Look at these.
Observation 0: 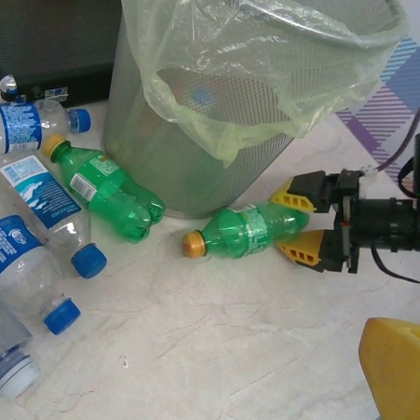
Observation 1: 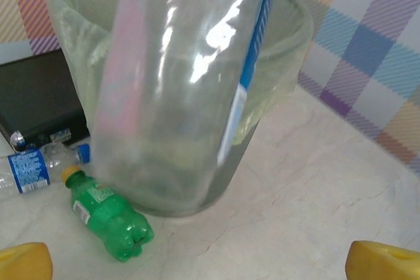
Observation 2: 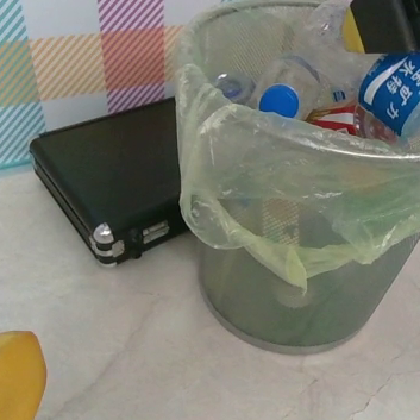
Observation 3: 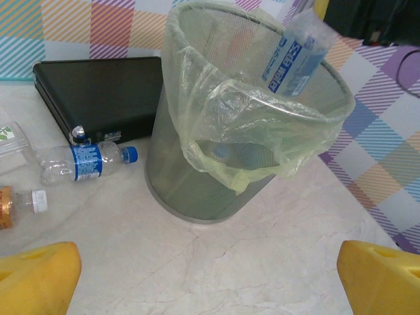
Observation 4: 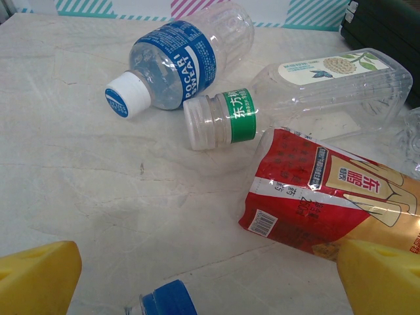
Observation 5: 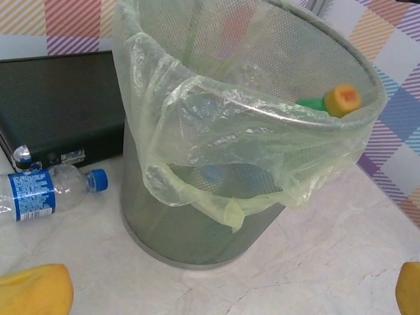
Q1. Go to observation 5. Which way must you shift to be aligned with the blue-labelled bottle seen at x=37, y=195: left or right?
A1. left

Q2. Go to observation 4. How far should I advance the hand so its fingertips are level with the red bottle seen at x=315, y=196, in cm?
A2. around 3 cm

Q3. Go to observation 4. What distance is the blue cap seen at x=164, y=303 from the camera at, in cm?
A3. around 10 cm

